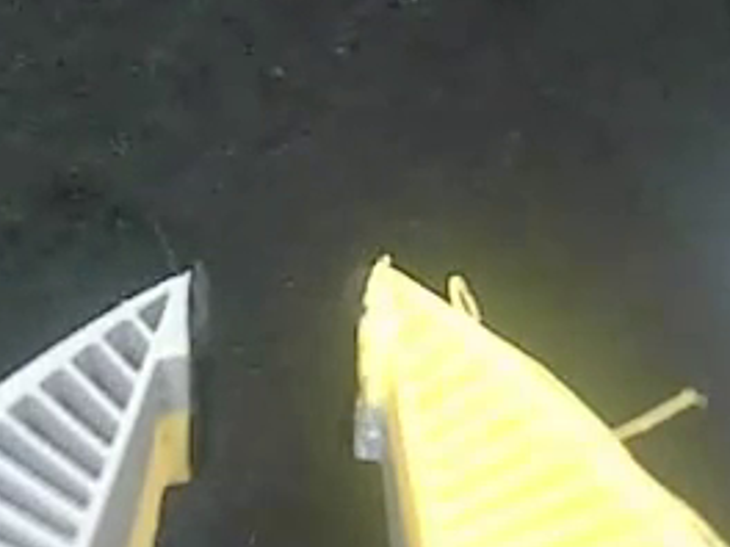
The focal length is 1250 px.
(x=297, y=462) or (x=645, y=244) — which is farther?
(x=645, y=244)

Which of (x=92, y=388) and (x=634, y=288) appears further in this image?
(x=634, y=288)

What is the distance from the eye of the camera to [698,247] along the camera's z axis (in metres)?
0.219

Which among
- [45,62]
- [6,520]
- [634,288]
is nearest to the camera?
[6,520]

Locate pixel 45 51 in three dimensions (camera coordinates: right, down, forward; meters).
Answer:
(-0.048, -0.033, 0.184)

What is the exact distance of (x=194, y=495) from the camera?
0.178 metres

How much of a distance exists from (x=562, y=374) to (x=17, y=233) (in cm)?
8.7

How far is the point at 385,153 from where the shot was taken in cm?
20.0

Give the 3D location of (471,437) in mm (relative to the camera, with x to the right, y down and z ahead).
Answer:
(9, 14, 113)

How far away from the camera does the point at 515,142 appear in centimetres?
21.0

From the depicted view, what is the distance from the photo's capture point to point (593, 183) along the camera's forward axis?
0.701 ft

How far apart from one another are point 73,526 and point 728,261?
0.494ft

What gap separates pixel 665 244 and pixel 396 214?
0.049 m

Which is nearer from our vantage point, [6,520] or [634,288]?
[6,520]

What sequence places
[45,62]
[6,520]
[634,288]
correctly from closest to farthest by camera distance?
[6,520]
[45,62]
[634,288]

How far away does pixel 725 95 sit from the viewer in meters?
0.228

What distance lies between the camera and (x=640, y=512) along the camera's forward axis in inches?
3.93

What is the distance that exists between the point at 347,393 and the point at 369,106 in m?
0.046

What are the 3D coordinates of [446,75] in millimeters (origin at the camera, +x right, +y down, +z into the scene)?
(14, -33, 208)

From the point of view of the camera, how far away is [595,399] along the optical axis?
20.4 cm

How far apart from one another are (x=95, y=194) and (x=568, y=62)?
0.086 m

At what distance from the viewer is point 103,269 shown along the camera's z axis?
0.180m

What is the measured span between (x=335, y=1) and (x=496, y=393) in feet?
0.338
